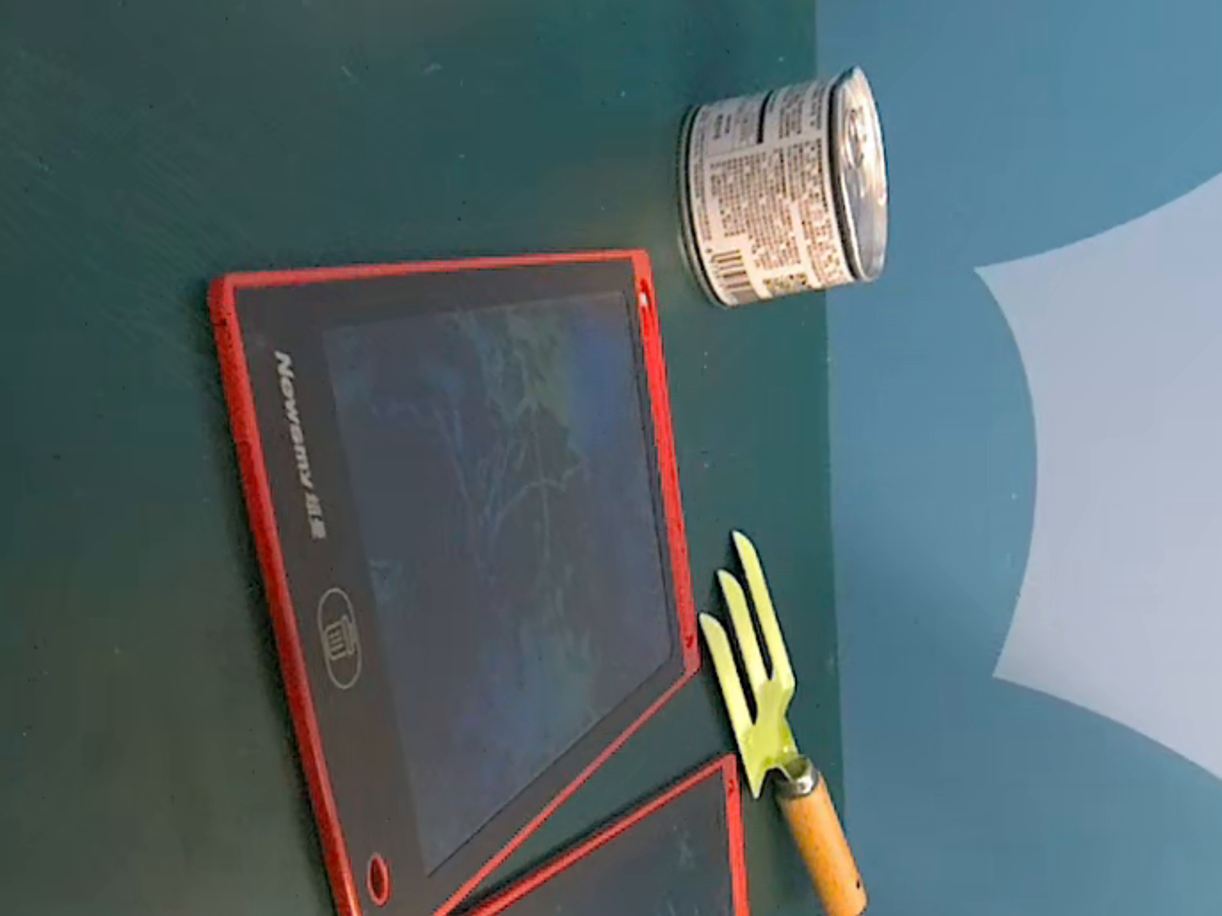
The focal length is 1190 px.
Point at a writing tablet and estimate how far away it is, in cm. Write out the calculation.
Position in the image: (445, 401)
Opposite edges: (427, 265), (516, 846)
Span in the image = sqrt((516 - 427)^2 + (846 - 265)^2) = 588 px
Physical span: about 14.2 cm
Depth = focal length * physical span / span in the image = 1190 * 14.2 / 588 = 28.7 cm
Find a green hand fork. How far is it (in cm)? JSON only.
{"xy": [755, 674], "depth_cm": 49.9}
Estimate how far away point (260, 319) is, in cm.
23.5
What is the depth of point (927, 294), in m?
0.636
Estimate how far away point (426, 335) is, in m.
0.286
